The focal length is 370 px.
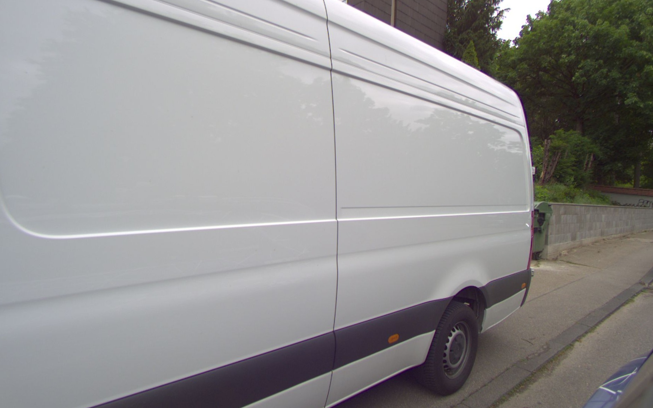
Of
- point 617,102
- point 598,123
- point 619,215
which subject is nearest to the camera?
point 619,215

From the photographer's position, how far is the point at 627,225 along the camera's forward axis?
52.4 feet

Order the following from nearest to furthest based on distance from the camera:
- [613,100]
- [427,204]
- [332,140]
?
[332,140] → [427,204] → [613,100]

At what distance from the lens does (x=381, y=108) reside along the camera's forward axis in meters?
2.10

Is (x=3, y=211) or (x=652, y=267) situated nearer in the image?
(x=3, y=211)

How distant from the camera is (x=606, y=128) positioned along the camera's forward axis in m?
23.5

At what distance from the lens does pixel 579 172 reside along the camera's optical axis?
1979 centimetres

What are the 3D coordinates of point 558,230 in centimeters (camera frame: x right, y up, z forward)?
(615, -68, 1008)

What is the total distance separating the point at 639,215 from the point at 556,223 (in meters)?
11.3

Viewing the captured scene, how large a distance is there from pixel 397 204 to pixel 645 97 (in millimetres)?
25164

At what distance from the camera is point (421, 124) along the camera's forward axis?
8.38 feet

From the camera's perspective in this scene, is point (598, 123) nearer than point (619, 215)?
No

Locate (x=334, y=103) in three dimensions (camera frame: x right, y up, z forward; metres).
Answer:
(0.04, 0.45, 1.70)

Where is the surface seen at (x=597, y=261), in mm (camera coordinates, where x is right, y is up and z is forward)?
(6636, -1350, 9346)

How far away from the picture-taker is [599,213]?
12827 millimetres

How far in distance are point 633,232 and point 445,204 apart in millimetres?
18823

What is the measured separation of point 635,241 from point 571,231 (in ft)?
13.9

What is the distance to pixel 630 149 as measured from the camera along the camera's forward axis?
23.1 meters

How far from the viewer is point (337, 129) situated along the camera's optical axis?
1.74 meters

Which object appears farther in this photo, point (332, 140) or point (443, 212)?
point (443, 212)

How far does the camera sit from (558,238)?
10.2 metres

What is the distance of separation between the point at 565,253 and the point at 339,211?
10.2 metres

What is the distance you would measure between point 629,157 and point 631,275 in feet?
67.6
